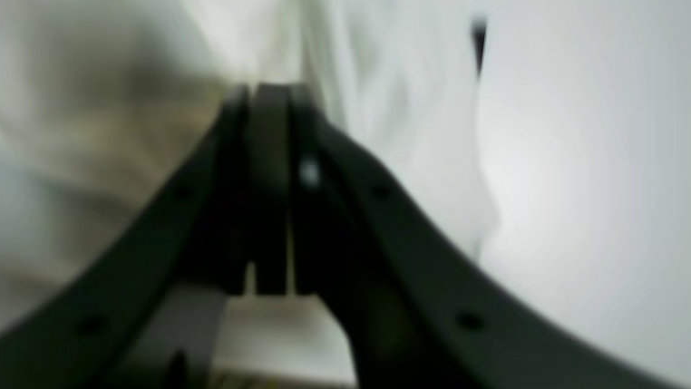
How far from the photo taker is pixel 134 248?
0.07 m

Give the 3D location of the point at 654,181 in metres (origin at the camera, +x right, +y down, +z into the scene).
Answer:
(0.124, -0.006, 0.219)

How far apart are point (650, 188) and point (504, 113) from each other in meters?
0.07

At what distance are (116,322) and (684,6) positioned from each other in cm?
24.1

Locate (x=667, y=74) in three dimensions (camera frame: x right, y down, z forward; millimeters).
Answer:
(129, -49, 214)

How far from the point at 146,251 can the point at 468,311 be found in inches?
1.73

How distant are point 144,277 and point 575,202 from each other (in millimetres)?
194

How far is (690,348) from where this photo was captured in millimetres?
228

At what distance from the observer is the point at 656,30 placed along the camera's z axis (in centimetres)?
21.1

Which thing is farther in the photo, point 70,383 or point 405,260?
point 405,260

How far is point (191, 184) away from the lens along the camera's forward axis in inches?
3.31

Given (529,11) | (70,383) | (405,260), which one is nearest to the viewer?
(70,383)

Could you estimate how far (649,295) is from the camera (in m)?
0.23

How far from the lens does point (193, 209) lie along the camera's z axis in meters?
0.08

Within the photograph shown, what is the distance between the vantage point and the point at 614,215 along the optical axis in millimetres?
220

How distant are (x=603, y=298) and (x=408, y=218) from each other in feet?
0.58

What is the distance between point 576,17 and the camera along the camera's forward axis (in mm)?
209

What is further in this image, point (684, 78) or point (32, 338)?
point (684, 78)

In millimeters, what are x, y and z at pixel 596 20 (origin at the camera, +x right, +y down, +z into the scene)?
(101, -71, 210)

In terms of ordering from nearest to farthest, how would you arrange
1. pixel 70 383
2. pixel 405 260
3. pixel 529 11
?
1. pixel 70 383
2. pixel 405 260
3. pixel 529 11

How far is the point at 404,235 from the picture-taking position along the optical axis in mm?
76

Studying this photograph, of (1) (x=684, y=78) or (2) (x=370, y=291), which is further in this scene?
(1) (x=684, y=78)

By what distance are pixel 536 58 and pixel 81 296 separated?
0.20 metres
